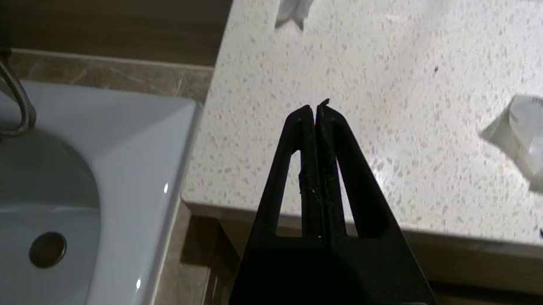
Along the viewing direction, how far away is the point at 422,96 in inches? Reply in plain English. I'd say 12.6 inches.
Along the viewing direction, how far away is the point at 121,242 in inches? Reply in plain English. I'd say 19.3 inches.
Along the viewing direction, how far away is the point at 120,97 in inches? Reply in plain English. I'd say 24.0 inches.
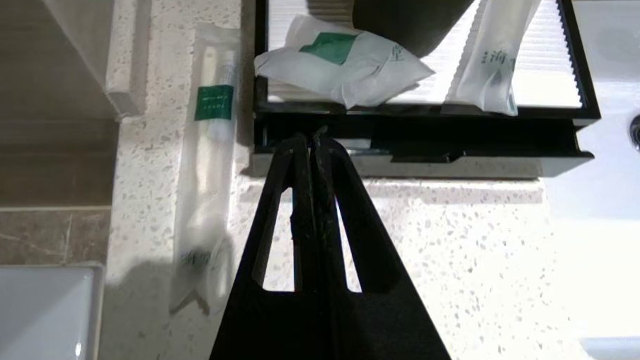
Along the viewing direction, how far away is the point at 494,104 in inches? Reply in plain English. I'd say 11.8 inches.
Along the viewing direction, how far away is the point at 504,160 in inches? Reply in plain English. I'd say 12.7 inches.
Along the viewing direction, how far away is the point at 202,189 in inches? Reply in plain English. I'd say 12.4 inches.
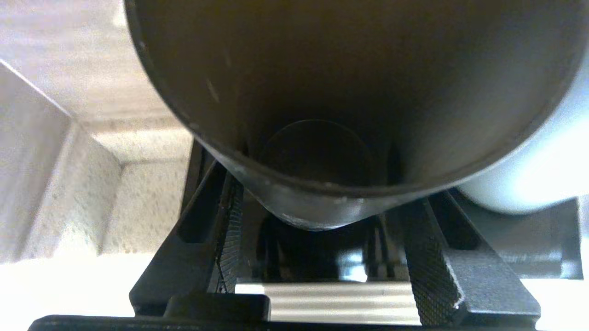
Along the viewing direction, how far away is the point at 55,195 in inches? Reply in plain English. I'd say 7.4 inches.
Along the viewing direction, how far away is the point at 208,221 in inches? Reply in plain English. I'd say 3.1 inches.
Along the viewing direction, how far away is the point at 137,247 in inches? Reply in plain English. I'd say 8.3 inches.
